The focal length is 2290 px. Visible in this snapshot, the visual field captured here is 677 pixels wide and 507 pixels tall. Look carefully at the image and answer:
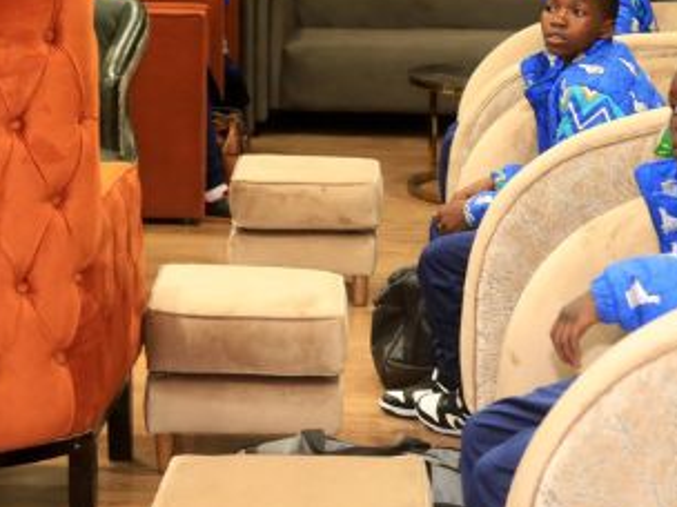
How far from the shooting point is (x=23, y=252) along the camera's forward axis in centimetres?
414

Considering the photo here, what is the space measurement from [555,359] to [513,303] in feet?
1.89

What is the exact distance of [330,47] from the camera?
989 centimetres

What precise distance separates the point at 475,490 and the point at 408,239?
4.16 m

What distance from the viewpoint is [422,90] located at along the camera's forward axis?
32.4 feet

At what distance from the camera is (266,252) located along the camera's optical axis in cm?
617

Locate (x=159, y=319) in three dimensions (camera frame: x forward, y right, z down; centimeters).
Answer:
(462, -36, 13)

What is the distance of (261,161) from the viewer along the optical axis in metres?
6.31

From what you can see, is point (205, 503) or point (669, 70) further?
point (669, 70)

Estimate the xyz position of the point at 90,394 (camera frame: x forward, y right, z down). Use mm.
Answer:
(4306, -463, 264)

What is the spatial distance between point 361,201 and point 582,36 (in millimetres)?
1319

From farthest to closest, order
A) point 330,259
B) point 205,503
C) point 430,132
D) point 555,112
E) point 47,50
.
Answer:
point 430,132
point 330,259
point 555,112
point 47,50
point 205,503

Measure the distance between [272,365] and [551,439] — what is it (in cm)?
189

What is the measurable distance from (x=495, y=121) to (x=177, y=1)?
2945mm

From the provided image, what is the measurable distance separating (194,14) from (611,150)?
3725mm

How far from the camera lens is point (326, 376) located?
469cm

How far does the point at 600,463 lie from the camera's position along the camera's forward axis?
9.14 feet

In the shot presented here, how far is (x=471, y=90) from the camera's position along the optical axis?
249 inches

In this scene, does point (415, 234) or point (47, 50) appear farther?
point (415, 234)

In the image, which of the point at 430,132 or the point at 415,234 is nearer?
the point at 415,234

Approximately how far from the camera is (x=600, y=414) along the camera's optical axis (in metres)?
2.76

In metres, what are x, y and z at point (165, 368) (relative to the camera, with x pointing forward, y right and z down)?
(4.66, -0.35, 0.23)

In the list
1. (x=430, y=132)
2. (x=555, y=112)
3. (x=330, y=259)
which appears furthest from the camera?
(x=430, y=132)
